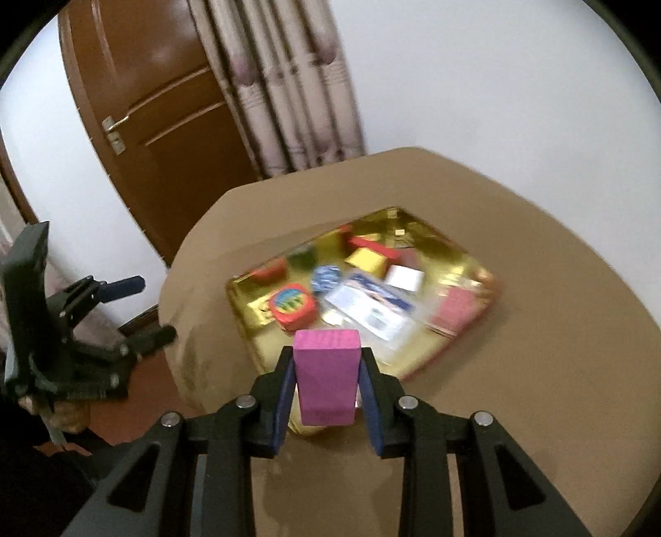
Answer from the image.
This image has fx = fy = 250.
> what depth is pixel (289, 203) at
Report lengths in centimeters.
44.2
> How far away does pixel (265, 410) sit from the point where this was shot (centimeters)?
7.0
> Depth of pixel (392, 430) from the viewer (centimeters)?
6.3
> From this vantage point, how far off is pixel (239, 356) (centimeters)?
25.4
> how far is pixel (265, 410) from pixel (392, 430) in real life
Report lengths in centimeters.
3.9
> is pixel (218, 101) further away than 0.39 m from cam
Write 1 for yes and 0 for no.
1
